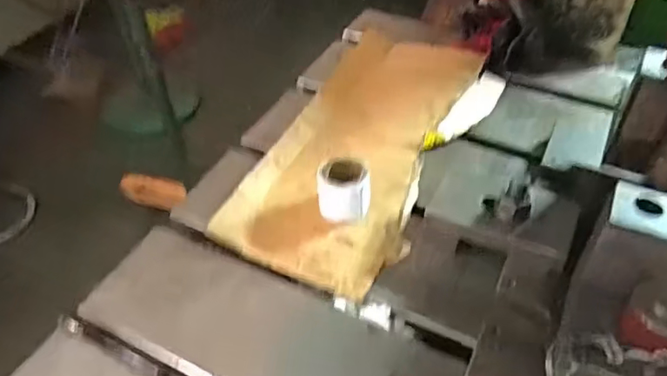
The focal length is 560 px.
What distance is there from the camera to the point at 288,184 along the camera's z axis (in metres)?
0.710

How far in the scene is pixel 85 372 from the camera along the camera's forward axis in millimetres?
525

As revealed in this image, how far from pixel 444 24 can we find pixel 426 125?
270mm

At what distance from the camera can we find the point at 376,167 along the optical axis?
71.8 cm

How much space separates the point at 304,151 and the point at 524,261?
0.309 metres

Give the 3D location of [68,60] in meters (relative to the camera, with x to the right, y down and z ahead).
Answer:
(-1.127, -0.542, 2.415)

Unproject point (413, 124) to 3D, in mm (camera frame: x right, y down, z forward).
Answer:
(109, -87, 760)

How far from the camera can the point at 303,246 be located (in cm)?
63.6

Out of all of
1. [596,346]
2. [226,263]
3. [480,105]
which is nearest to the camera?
[596,346]

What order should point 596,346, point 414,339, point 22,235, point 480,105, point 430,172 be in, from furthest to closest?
point 22,235, point 480,105, point 430,172, point 414,339, point 596,346

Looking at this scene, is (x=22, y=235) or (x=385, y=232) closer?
(x=385, y=232)

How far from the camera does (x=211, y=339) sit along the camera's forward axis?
1.825 feet

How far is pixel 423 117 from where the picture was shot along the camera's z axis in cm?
76.5

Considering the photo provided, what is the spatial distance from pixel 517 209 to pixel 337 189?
0.645 feet

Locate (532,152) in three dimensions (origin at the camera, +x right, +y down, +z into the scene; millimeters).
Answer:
(256, -45, 716)

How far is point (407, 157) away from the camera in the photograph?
0.727m

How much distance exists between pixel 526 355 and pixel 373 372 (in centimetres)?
14.1

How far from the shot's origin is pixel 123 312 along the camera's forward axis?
569 mm

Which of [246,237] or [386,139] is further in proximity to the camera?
[386,139]

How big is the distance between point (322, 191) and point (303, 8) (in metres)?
1.692

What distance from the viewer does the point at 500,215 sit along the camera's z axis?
1.946 feet

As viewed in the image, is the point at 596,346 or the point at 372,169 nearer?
the point at 596,346

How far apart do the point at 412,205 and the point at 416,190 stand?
27 millimetres
